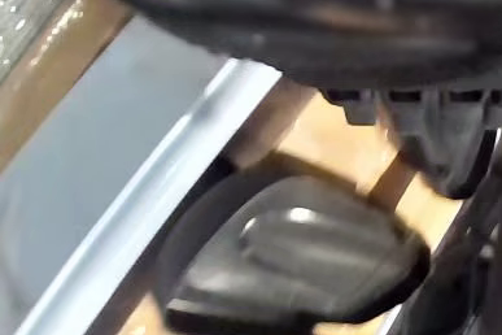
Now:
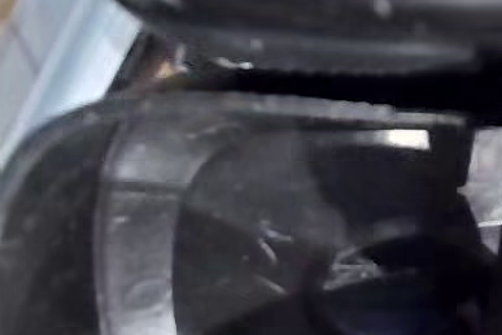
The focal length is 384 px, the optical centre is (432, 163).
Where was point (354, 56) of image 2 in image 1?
on the gripper
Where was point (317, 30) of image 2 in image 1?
on the gripper
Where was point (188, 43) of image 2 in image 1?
on the gripper
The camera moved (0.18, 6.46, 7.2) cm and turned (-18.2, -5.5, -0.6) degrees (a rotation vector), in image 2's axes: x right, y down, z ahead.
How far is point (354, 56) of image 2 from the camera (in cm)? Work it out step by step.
Same point in image 1: it moves with the camera, so can't triangulate
Depth: about 5.6 cm
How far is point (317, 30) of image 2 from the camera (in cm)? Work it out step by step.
Same point in image 1: it moves with the camera, so can't triangulate
Depth: about 5.1 cm
